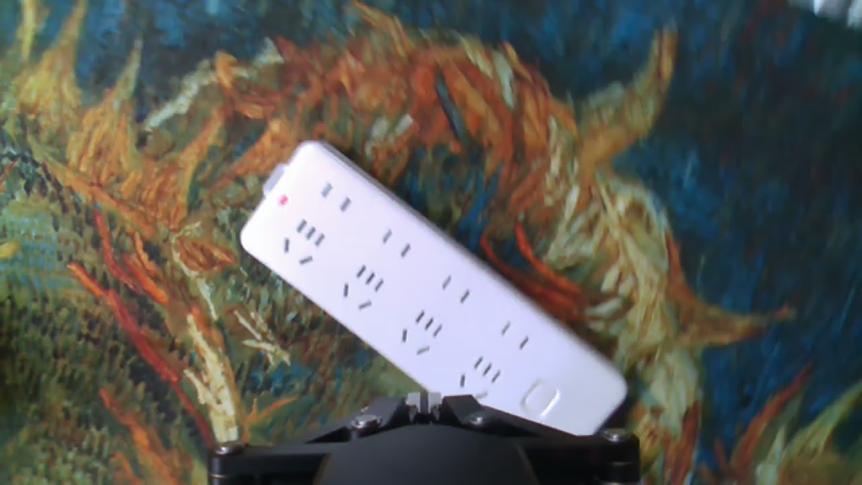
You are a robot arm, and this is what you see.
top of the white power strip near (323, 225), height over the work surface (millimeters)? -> 29
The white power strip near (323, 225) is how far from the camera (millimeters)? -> 338
